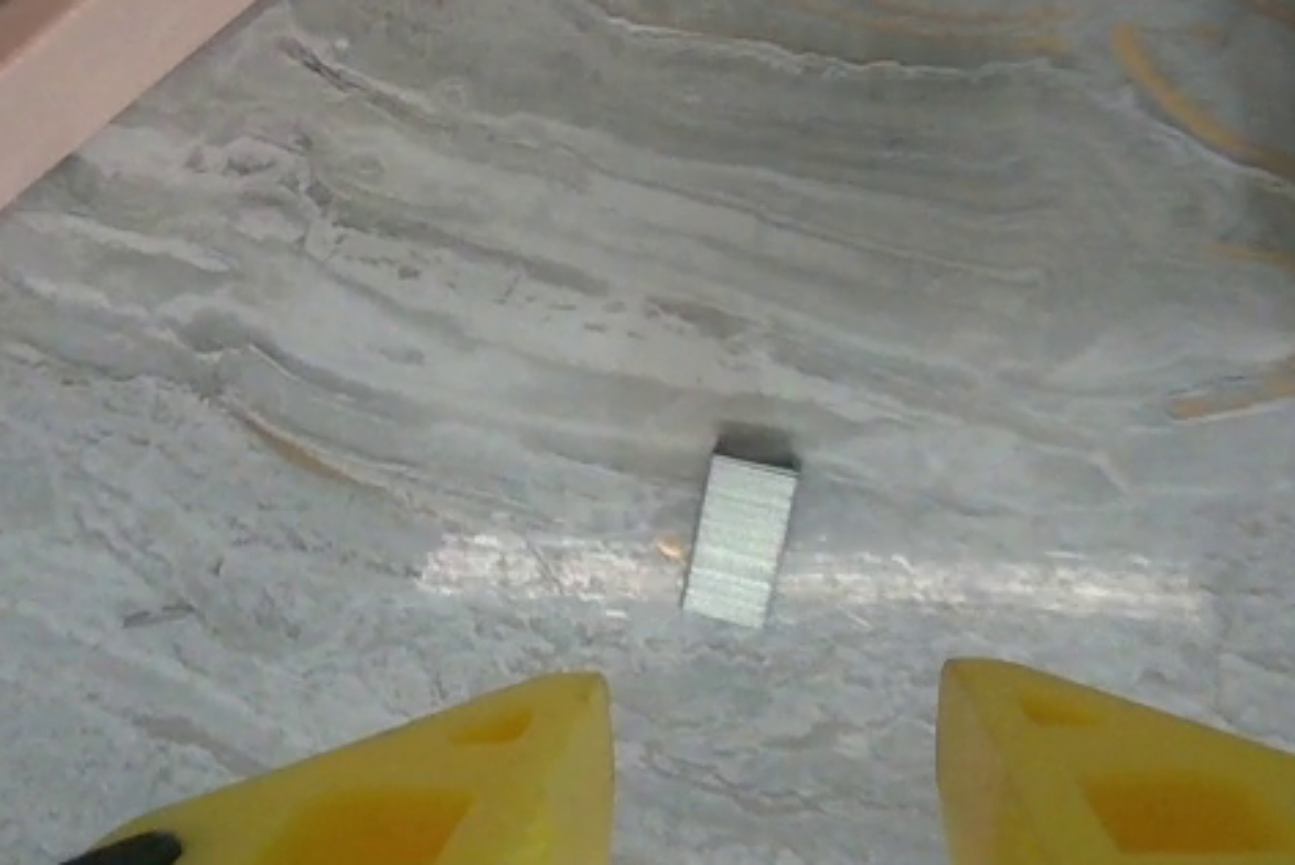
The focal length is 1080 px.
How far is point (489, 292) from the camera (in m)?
0.15
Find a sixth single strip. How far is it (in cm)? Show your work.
Position in the image: (739, 531)
Edge pixels: (698, 532), (781, 550)
Span in pixels = √((781 - 698)² + (550 - 532)²) = 85 px
Real span ≈ 1.2 cm
Depth = focal length × real span / span in pixels = 1080 × 1.2 / 85 = 15.2 cm
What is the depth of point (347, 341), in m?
0.16
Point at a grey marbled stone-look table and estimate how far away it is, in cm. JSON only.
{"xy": [980, 64], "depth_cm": 13.6}
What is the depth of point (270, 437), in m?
0.16
